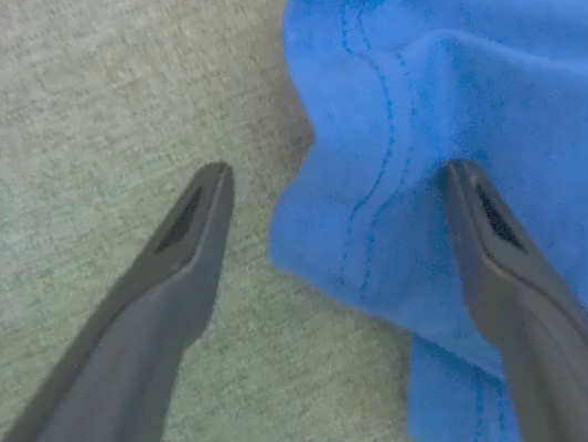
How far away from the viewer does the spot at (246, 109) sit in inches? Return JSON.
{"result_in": 4.7}

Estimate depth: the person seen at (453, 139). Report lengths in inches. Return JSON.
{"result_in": null}

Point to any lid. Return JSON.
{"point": null}

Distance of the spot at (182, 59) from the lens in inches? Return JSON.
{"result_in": 4.6}

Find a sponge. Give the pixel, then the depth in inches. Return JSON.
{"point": null, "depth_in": null}

